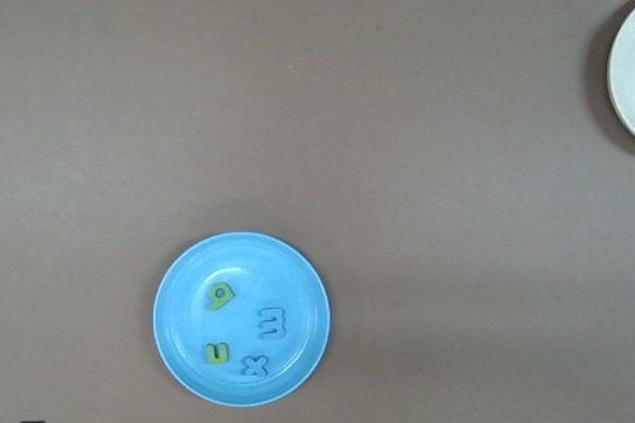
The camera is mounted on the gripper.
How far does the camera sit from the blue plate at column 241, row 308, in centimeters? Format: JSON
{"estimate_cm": 62.9}

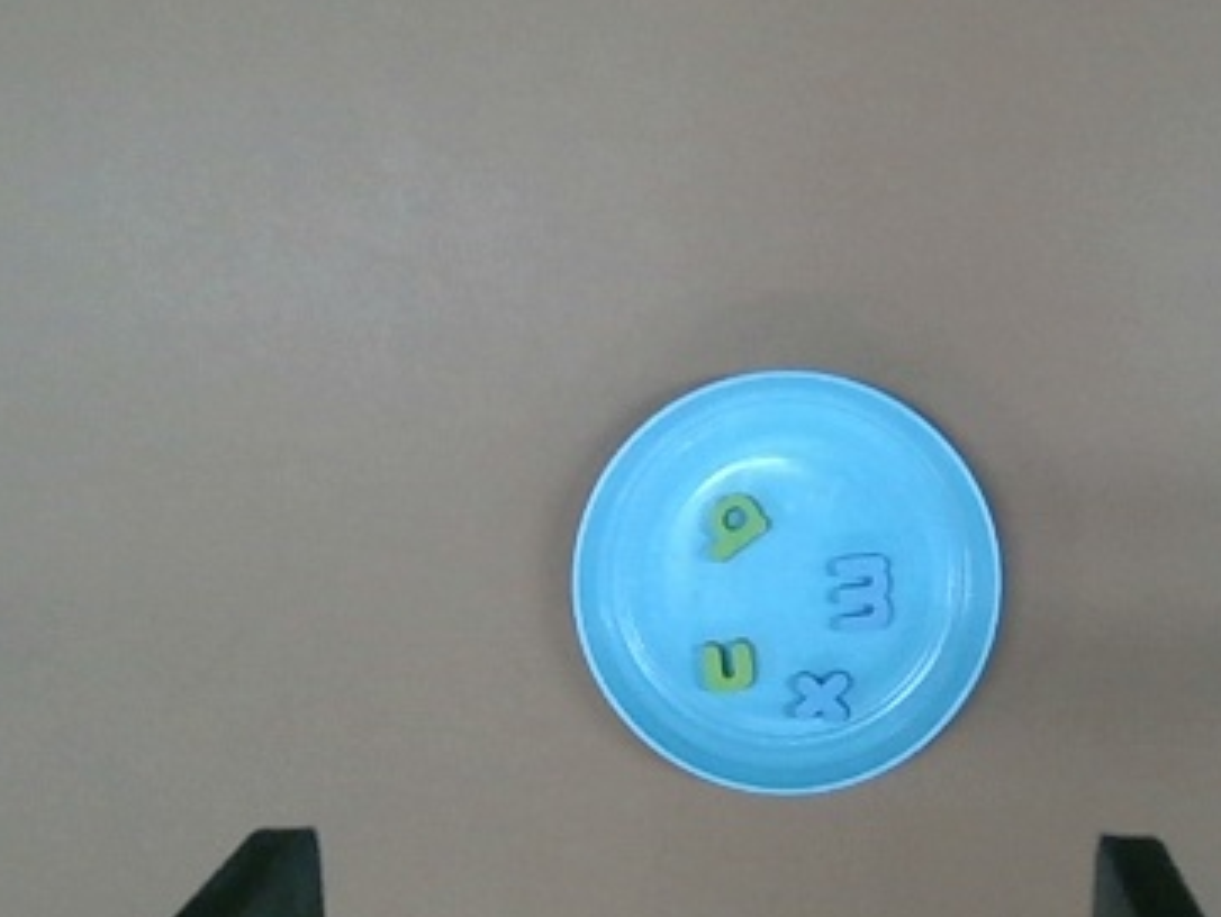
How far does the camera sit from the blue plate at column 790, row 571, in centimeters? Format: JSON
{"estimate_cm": 62.9}

